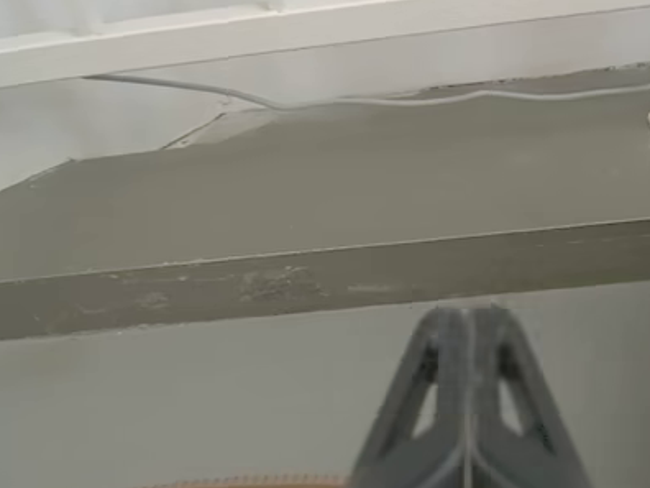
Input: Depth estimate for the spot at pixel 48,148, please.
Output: Somewhere near 1062 millimeters.
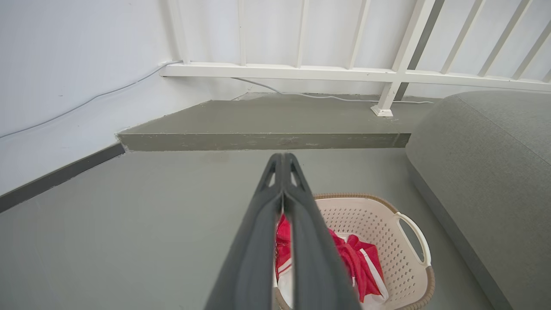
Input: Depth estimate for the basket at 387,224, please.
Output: Somewhere near 470 millimeters.
